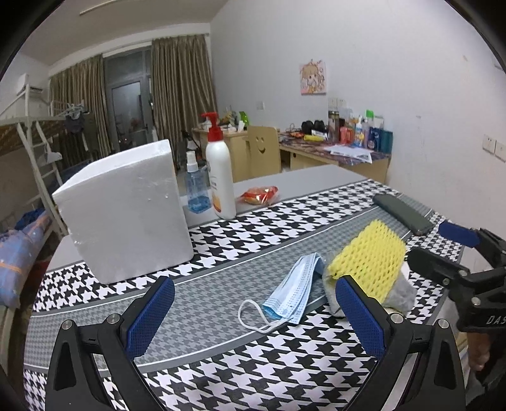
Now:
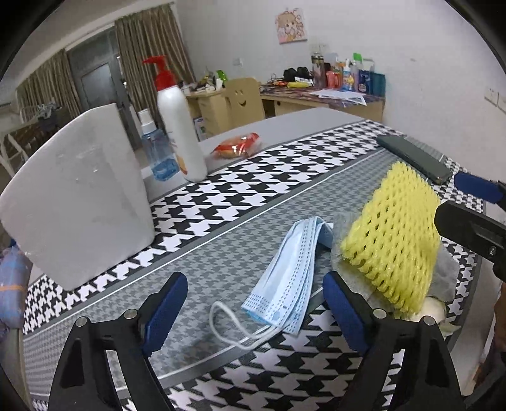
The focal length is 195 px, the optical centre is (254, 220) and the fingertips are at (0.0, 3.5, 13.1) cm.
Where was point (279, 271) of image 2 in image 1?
[288, 285]
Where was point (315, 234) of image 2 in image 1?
[313, 263]
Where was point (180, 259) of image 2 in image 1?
[215, 273]
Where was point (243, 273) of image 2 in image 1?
[262, 286]
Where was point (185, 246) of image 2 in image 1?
[219, 265]
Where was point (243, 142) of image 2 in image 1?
[266, 193]
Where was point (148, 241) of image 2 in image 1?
[188, 257]
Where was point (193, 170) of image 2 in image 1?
[226, 210]
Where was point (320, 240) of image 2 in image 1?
[316, 269]
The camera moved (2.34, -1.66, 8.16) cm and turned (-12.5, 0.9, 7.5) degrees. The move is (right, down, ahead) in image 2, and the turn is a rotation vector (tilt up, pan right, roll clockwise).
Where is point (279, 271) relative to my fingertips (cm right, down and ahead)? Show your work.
Same point in image 1: (288, 285)
Lens distortion: too large to triangulate
Depth ~ 13.7 cm
Right of the camera = (x - centre x) * depth / focal length = (279 - 254) * 13.7 / 195 = 1.8 cm
Down from the camera = (y - centre y) * depth / focal length = (271 - 220) * 13.7 / 195 = 3.6 cm
From the fingertips = (right, down, depth) - fingertips = (1.8, 3.6, 13.7) - (0.0, 3.5, 13.1) = (1.8, 0.1, 0.6) cm
Would the fingertips close on that exact spot? maybe
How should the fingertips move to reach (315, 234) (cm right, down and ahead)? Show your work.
Same point in image 1: (313, 263)
Lens distortion: too large to triangulate
Depth ~ 13.8 cm
Right of the camera = (x - centre x) * depth / focal length = (315 - 254) * 13.8 / 195 = 4.3 cm
Down from the camera = (y - centre y) * depth / focal length = (234 - 220) * 13.8 / 195 = 1.0 cm
From the fingertips = (right, down, depth) - fingertips = (4.3, 1.0, 13.8) - (0.0, 3.5, 13.1) = (4.3, -2.5, 0.7) cm
Would the fingertips close on that exact spot? no
